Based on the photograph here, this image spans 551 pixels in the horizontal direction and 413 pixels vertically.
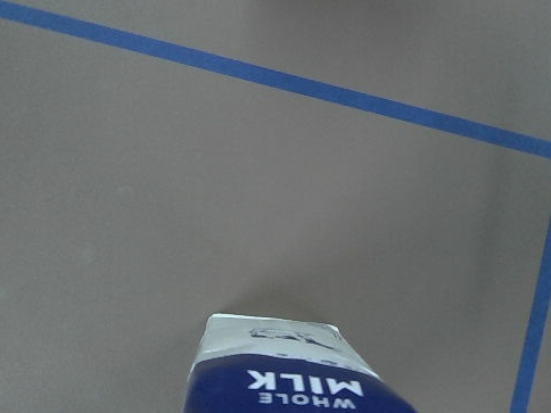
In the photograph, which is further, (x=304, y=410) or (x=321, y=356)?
(x=321, y=356)

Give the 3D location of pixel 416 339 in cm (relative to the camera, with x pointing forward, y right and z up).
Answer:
(30.7, 8.2, -7.8)

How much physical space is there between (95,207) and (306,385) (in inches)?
7.08

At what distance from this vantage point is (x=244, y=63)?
310mm

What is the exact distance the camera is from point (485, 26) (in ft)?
1.049

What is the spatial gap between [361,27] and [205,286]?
0.177 m

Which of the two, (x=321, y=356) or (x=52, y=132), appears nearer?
(x=321, y=356)

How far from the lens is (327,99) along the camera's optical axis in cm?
31.2

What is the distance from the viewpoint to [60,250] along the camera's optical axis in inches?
11.70

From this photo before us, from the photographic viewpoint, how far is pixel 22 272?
0.295 meters

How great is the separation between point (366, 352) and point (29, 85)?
0.804ft

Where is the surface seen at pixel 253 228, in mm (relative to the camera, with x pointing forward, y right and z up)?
(305, -13, -12)

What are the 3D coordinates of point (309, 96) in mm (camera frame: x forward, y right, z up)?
(311, 20, 65)

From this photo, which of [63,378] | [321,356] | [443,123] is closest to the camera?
[321,356]

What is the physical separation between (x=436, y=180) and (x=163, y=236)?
16.3cm

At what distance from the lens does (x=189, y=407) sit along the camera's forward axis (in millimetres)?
154

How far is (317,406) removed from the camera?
0.160 metres

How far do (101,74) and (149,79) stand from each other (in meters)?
0.027

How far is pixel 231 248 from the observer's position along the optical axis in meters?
0.304

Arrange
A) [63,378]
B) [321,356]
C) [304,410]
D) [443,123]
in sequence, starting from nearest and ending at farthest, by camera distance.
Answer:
[304,410] < [321,356] < [63,378] < [443,123]

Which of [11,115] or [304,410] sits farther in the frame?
[11,115]

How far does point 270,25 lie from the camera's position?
1.023ft

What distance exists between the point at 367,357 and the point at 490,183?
12.6 centimetres
